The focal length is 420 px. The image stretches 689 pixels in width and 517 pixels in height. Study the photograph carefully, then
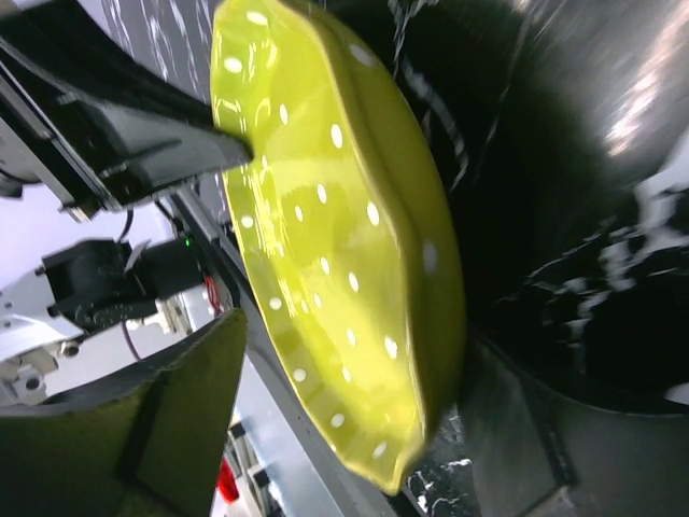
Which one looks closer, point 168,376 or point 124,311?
point 168,376

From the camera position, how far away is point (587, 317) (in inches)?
4.12

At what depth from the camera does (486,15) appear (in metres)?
0.099

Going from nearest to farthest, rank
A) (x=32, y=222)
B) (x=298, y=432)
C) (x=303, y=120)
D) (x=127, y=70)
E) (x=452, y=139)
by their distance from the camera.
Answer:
(x=452, y=139) < (x=303, y=120) < (x=127, y=70) < (x=298, y=432) < (x=32, y=222)

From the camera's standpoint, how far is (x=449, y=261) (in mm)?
99

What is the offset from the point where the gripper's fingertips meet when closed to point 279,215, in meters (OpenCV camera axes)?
(-0.033, -0.043, 0.063)

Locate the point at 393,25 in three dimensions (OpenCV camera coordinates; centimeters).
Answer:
(1.3, -7.1, 12.5)

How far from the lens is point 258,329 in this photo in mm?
398

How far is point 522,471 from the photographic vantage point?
0.276ft

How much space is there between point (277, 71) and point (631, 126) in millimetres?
125

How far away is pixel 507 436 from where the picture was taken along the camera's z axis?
92 millimetres

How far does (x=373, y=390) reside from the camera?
0.174 metres

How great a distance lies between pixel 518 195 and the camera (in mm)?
109

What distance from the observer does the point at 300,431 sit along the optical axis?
1.304ft

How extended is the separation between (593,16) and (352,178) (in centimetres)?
7.7

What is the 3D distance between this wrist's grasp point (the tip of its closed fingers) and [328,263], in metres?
0.034

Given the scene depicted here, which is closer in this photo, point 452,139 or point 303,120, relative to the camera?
point 452,139

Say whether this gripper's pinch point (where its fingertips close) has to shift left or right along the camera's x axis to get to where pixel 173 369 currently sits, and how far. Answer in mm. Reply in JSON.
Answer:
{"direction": "left", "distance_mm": 36}

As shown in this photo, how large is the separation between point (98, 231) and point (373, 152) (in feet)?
2.579

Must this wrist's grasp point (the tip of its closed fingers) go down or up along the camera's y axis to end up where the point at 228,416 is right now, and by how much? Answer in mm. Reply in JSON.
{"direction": "down", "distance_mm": 28}

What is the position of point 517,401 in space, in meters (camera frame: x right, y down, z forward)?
(0.035, 0.029, 0.087)

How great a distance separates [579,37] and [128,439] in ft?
0.372

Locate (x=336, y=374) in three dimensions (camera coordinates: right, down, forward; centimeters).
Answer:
(-0.6, 5.2, 19.8)

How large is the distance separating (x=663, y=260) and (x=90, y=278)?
0.452 metres

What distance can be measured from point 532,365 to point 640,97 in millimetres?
58

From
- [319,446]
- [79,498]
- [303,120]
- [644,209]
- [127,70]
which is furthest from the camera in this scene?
[319,446]

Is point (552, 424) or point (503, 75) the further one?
point (503, 75)
